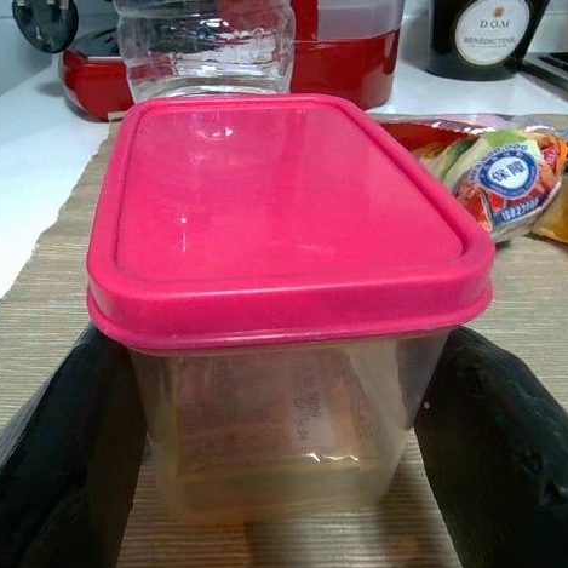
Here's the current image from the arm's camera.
- Which is nearer the left edge of the frame, the pink lid or the bottle located at (478, 36)?
- The pink lid
- To make space for a caption beside the pink lid, away from the bottle located at (478, 36), should the image be padded on the left or right edge?
- Left
- A horizontal line sweeps up the photo from the bottom edge. Which of the bottle located at (478, 36) or the pink lid does it touch first?
- The pink lid
